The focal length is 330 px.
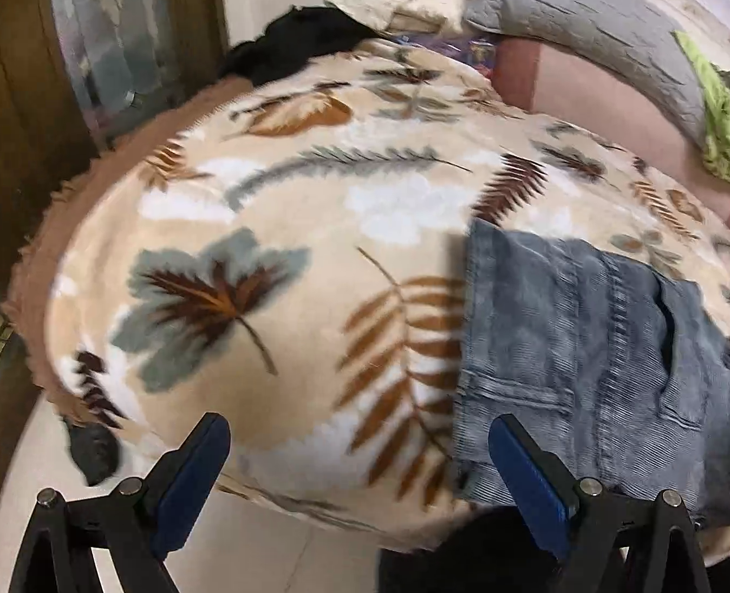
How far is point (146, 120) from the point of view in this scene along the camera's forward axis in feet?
2.33

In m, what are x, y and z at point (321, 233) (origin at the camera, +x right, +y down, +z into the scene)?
(-0.032, -0.048, 0.249)

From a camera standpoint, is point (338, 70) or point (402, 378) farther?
point (338, 70)

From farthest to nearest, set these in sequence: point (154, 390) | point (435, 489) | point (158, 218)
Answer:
point (158, 218) → point (154, 390) → point (435, 489)

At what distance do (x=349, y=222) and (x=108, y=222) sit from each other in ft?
0.76

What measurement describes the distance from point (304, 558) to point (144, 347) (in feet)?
1.64

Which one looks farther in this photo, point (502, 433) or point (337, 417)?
point (337, 417)

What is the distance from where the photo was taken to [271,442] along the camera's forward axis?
6.74 inches

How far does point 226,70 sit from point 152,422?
2.244 feet

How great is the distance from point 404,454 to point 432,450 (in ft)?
0.05

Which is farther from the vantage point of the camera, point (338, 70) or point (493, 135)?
point (338, 70)

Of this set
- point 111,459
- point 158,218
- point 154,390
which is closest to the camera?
point 154,390

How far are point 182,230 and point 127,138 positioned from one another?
0.29m

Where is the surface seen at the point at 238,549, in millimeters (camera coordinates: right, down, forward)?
(-231, 457, 442)

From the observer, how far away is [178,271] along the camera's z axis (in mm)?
225

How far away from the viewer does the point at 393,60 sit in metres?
0.57

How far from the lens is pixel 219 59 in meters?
0.84

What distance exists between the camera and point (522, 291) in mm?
179

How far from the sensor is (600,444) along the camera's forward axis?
0.442ft

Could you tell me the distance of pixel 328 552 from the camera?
455 millimetres

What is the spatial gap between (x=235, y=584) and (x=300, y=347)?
1.846 ft

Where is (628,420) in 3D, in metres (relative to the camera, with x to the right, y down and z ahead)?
(0.156, 0.068, 0.139)

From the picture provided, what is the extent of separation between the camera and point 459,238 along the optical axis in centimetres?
25.4
